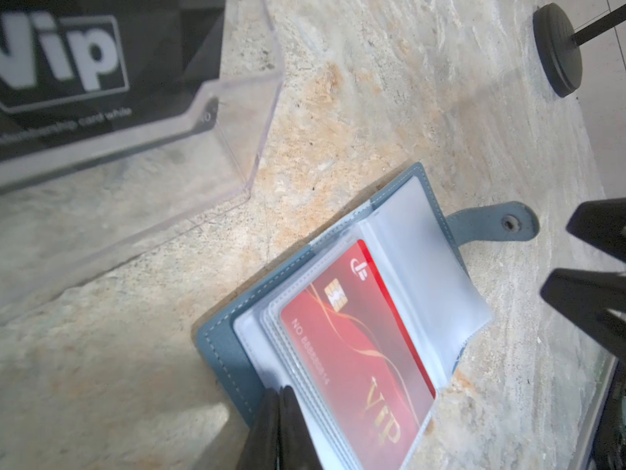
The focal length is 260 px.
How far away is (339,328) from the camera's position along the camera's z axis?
0.349 feet

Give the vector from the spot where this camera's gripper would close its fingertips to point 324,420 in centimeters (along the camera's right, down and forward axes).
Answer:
(1.8, 0.9, 0.6)

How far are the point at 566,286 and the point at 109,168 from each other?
166 mm

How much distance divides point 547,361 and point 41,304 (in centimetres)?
35.6

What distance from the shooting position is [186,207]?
8.7cm

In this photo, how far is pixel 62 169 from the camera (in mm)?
63

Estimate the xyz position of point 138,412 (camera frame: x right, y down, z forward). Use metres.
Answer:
(-0.053, 0.050, 0.070)

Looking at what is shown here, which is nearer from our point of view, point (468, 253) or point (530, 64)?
point (468, 253)

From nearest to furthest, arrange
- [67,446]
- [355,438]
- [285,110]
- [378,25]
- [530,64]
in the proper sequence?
[67,446] < [355,438] < [285,110] < [378,25] < [530,64]

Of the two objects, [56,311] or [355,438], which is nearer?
[56,311]

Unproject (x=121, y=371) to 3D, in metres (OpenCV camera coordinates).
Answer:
(-0.058, 0.038, 0.069)

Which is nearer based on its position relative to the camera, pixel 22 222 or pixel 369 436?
pixel 22 222

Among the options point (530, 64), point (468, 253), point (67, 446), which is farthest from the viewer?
point (530, 64)

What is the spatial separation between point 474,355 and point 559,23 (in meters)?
0.443

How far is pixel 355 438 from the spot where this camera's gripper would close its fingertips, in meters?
0.038

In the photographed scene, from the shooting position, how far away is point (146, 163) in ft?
0.268

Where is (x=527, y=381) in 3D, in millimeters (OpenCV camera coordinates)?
(170, 110, 231)

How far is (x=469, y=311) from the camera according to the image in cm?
17.1

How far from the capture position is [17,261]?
0.192ft

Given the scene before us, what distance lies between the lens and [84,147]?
0.063 m

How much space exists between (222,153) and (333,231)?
0.192ft

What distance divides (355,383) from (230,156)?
97 millimetres

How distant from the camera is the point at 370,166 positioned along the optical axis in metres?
0.156

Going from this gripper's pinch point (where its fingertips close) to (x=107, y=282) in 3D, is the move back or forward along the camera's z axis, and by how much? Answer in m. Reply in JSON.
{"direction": "back", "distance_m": 0.019}

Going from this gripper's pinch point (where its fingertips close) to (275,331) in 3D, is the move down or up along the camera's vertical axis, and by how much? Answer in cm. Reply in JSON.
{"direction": "up", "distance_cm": 2.4}

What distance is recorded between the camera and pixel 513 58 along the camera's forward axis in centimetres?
33.5

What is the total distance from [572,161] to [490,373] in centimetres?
35.9
